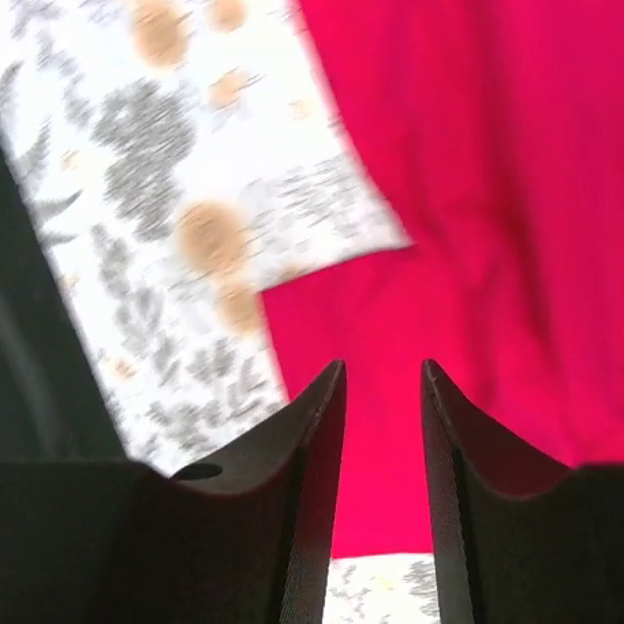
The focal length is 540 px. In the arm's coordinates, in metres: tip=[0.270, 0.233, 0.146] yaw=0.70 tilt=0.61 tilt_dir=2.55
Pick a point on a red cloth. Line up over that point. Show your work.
Red cloth: pixel (591, 142)
Spot straight below the gripper: (434, 266)
Gap right in the image ≈ 0.069 m
Gap up in the image ≈ 0.062 m
Image right, in the arm's axes = (cos(yaw), sin(yaw)) = (cos(0.70), sin(0.70)) = (0.765, 0.644)
Image up, in the arm's axes = (-sin(yaw), cos(yaw)) = (-0.644, 0.765)
Move = gap right × image right + gap up × image up = 0.069 × (0.765, 0.644) + 0.062 × (-0.644, 0.765) = (0.013, 0.092) m
Goal = tip + move = (0.270, 0.233) + (0.013, 0.092) = (0.283, 0.325) m
Length of the move = √(0.013² + 0.092²) = 0.093 m
Lined up before the move (within 0.02 m)? 0.093 ≥ 0.02, so no
